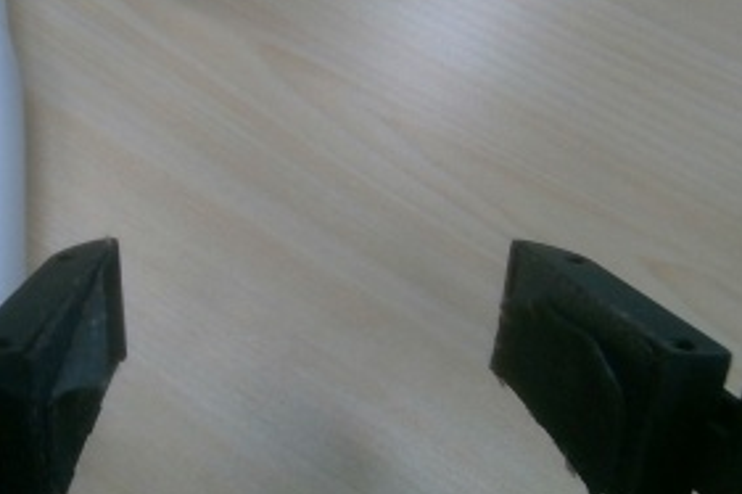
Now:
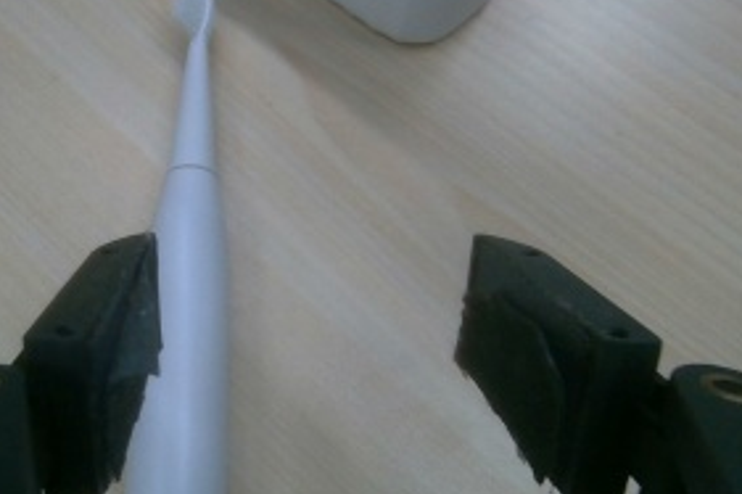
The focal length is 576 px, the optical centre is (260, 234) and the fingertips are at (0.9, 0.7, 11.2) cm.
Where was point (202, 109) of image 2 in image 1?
out of view
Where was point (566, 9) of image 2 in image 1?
out of view
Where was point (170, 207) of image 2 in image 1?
out of view
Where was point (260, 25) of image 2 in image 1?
out of view
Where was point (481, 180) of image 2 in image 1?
[285, 36]
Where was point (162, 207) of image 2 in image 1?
out of view
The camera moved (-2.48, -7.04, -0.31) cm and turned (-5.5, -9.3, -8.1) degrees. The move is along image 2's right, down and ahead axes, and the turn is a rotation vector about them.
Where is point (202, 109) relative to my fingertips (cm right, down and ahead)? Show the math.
Match in image 1: out of view, so can't triangulate
Depth ≈ 20.1 cm
Right of the camera = (x - centre x) · depth / focal length = (202 - 260) · 20.1 / 576 = -2.0 cm
Down from the camera = (y - centre y) · depth / focal length = (109 - 234) · 20.1 / 576 = -4.4 cm
Offset = (right, down, depth) - fingertips = (-2.0, -4.4, 20.1) - (0.9, 0.7, 11.2) = (-2.9, -5.1, 8.9) cm
Between the fingers? no
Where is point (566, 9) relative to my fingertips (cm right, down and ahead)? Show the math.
Match in image 1: out of view, so can't triangulate
Depth ≈ 23.7 cm
Right of the camera ≈ 12.7 cm
Down from the camera ≈ -9.4 cm
Offset = (right, down, depth) - fingertips = (12.7, -9.4, 23.7) - (0.9, 0.7, 11.2) = (11.8, -10.1, 12.5) cm
Between the fingers? no
